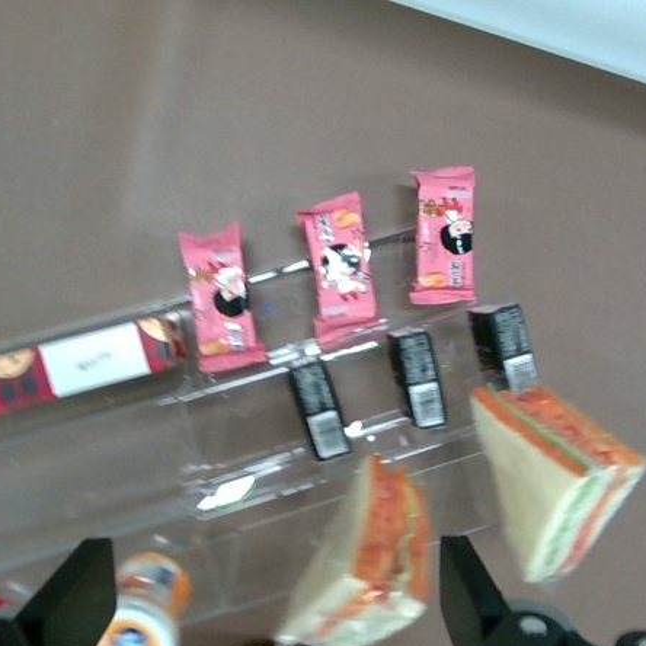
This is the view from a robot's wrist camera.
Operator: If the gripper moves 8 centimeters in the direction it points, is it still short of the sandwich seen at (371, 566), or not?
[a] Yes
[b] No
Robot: [a]
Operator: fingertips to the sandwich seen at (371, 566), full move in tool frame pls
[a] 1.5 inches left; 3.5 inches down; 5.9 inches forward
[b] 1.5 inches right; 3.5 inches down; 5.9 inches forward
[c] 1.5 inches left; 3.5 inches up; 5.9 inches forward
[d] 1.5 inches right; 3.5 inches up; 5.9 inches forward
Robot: [b]
